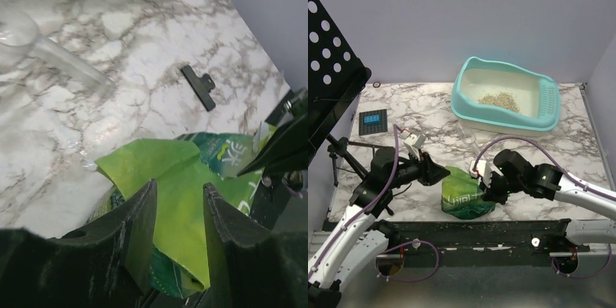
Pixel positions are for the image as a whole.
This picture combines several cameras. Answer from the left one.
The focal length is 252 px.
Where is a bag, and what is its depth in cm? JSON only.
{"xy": [176, 192], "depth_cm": 22.7}
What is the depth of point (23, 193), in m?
0.29
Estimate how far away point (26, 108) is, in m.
0.32
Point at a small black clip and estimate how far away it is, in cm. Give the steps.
Position in the image: (198, 87)
Edges: (190, 66), (215, 104)
Apparent size = √((215 − 190)² + (104 − 66)²) = 45 px
Actual size ≈ 9.0 cm
Distance = focal length × actual size ÷ apparent size = 252 × 9.0 ÷ 45 = 50.4 cm
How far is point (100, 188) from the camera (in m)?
0.34
